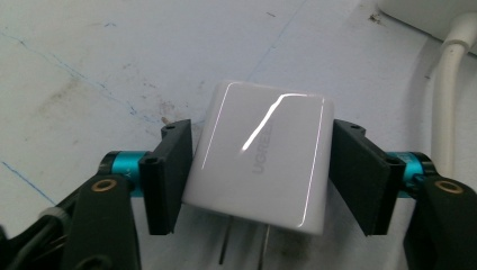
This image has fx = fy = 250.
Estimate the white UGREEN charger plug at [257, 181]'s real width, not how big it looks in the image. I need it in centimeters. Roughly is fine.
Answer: 4 cm.
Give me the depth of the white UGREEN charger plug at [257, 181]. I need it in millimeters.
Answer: 74 mm.
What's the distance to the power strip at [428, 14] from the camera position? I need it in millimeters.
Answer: 122 mm.
